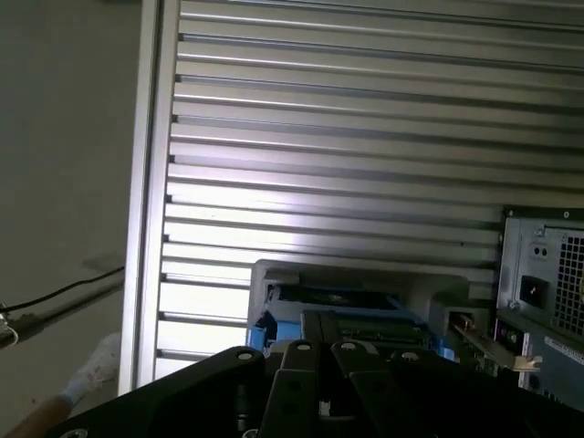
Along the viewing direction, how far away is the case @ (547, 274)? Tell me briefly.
The case @ (547, 274) sits about 307 mm away.
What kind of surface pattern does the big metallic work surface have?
parallel ridges and grooves
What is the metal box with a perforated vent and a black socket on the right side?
a computer case
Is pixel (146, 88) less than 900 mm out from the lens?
Yes
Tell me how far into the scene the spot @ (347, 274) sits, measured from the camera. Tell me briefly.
Estimated at 362 mm.
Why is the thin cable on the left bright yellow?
It isn't yellow; it's black.
